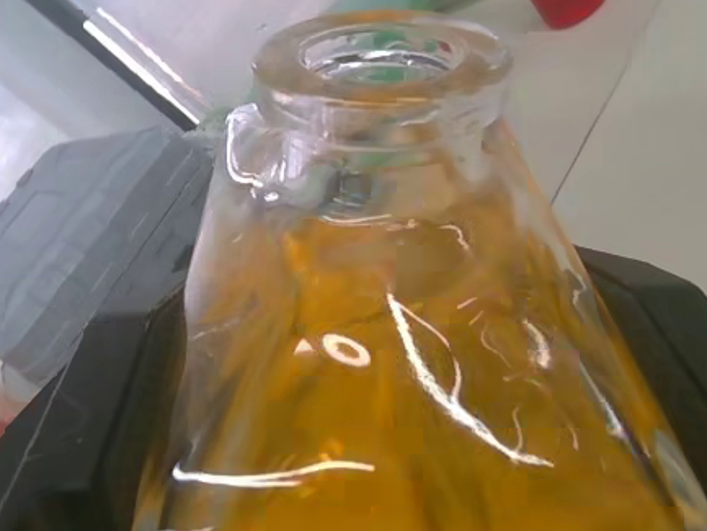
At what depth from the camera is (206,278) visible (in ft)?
0.26

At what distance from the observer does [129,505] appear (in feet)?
0.21

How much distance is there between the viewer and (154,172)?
26.6cm

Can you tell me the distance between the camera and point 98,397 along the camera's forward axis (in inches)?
2.56

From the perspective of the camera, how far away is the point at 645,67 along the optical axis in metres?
0.31

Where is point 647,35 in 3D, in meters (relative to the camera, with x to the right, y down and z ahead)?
(0.147, -0.115, 0.321)

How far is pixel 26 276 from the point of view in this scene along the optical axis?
271mm

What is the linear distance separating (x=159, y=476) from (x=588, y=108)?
301 millimetres

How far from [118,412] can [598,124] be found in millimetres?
290

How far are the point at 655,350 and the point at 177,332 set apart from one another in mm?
54

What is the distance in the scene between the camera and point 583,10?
1.150ft

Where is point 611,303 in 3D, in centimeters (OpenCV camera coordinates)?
(3.1, 0.4, 7.9)

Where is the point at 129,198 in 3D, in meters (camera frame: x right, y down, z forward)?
(-0.092, -0.027, 0.261)

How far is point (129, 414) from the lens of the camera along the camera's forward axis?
0.213ft

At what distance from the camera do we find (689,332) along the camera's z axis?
0.07m
